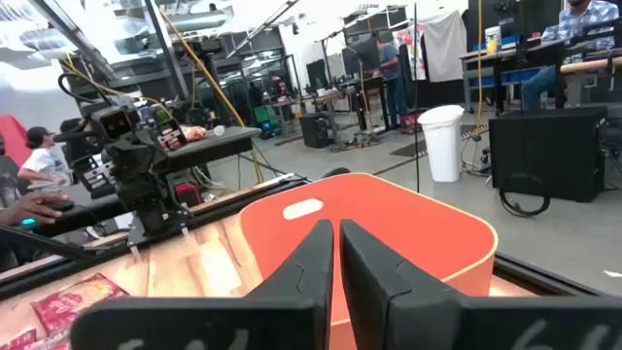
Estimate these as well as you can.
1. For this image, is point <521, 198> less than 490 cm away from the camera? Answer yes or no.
yes
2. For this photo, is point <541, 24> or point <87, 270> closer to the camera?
point <87, 270>
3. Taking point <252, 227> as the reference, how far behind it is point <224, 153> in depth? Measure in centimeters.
64 cm
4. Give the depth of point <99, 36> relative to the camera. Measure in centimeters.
406 cm
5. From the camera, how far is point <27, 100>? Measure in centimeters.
392 cm
